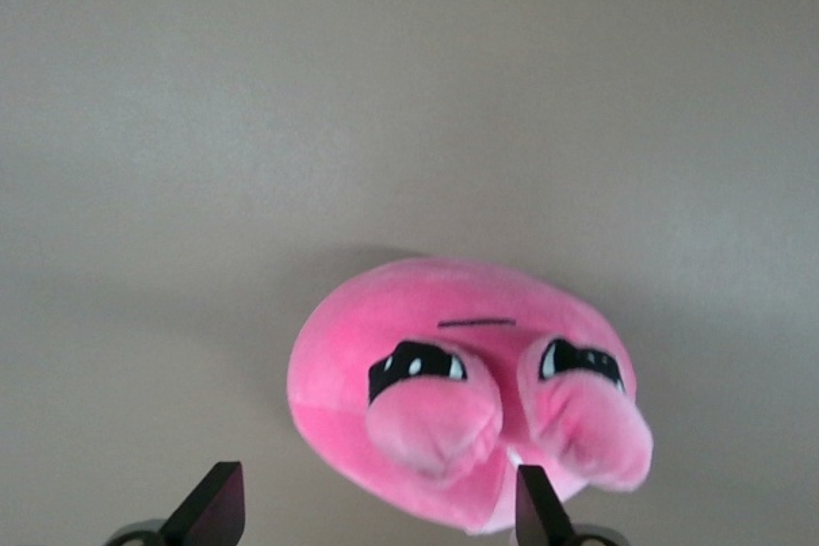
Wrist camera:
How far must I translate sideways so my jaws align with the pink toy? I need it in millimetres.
Right: 21 mm.
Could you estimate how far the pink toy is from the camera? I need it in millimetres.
About 193 mm.
